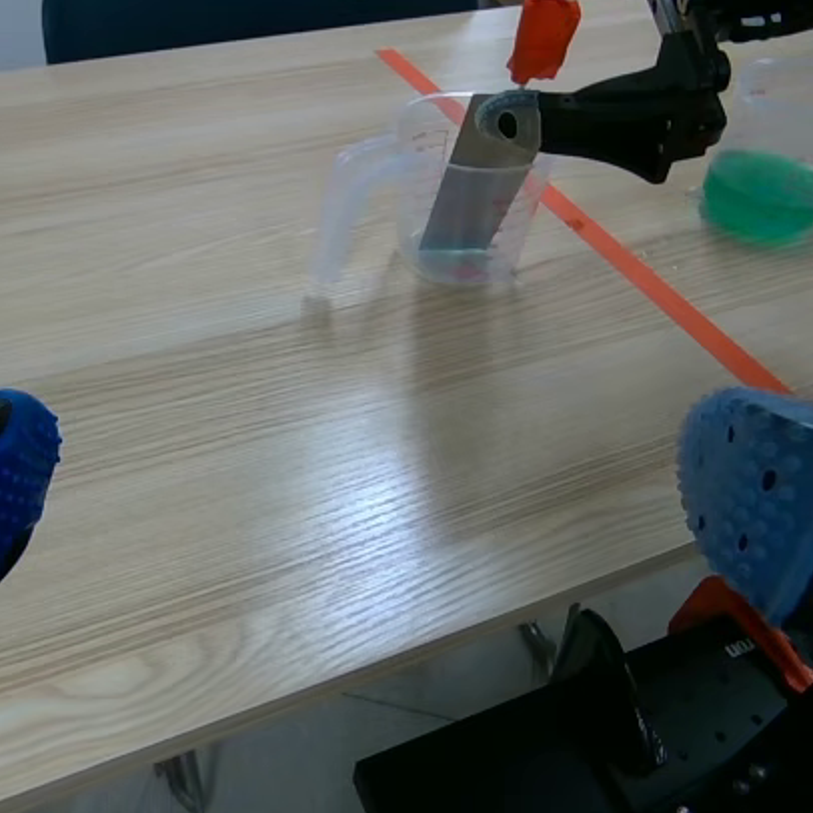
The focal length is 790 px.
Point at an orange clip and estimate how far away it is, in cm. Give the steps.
Position in the image: (551, 17)
Endpoints: (517, 34), (568, 47)
Span in the image = √((568 - 517)² + (47 - 34)²) = 53 px
Actual span ≈ 2.1 cm
Depth = focal length × actual span / span in the image = 790 × 2.1 / 53 = 31.3 cm
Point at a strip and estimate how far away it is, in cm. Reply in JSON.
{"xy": [747, 369], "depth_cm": 42.1}
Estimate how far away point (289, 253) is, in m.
0.49
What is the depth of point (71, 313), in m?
0.44
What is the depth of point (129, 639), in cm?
30.5
